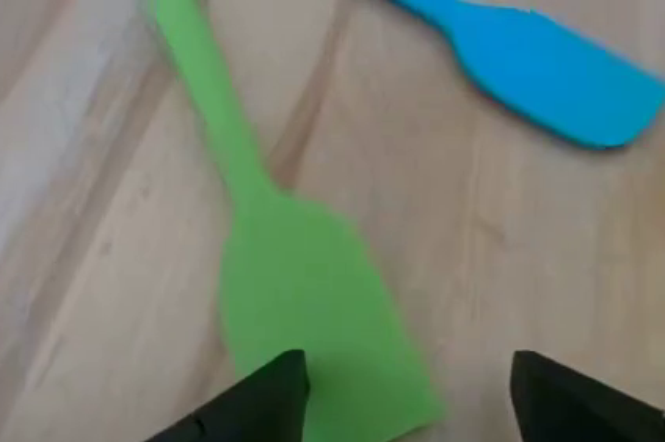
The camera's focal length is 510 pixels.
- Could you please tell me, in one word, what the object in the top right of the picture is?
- Spatula
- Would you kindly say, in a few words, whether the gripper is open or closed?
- It is open
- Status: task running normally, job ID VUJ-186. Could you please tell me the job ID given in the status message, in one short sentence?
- The job ID is VUJ-186.
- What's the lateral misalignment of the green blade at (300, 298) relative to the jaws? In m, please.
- Left 0.024 metres
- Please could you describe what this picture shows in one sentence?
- A green spatula and a blue spatula lie on a pale wooden surface, with two black gripper fingers visible at the bottom edge.
